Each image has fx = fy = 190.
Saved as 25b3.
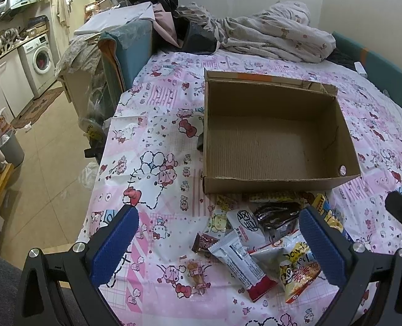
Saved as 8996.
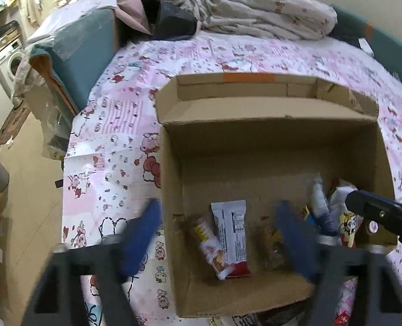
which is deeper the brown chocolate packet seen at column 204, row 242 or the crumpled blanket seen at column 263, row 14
The crumpled blanket.
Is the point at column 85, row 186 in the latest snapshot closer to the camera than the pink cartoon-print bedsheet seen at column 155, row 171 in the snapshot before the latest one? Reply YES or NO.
YES.
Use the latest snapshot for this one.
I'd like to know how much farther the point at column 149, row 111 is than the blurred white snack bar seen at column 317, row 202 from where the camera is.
~182mm.
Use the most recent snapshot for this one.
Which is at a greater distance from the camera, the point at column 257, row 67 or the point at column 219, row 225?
The point at column 257, row 67.
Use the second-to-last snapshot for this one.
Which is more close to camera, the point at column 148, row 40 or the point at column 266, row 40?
The point at column 148, row 40.
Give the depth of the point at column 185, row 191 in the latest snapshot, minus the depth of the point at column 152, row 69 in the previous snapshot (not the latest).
-427mm.
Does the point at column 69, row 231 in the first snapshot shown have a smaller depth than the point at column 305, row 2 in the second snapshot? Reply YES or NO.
NO.
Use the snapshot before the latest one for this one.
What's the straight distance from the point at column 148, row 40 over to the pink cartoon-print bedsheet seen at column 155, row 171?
~696mm.
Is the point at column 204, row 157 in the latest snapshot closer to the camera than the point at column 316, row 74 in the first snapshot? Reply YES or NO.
YES.
